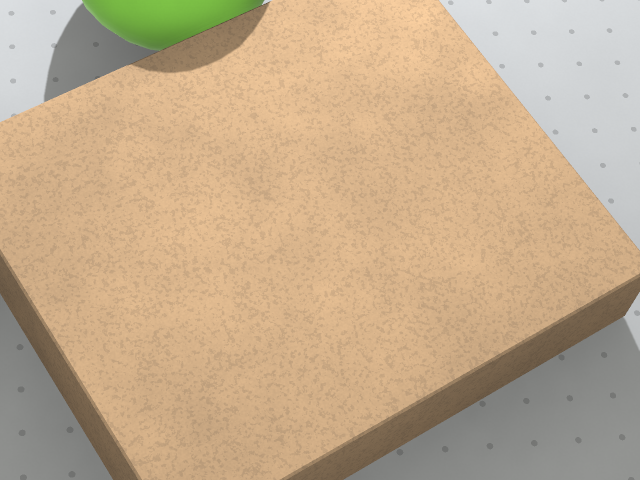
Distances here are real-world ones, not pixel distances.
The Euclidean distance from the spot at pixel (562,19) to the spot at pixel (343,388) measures 20.3 cm.
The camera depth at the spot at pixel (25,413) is 51.3 cm.
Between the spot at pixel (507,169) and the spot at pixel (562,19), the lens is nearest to the spot at pixel (507,169).
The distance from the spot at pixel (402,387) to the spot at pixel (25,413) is 12.3 cm.
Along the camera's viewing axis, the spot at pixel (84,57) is 58.4 cm out.
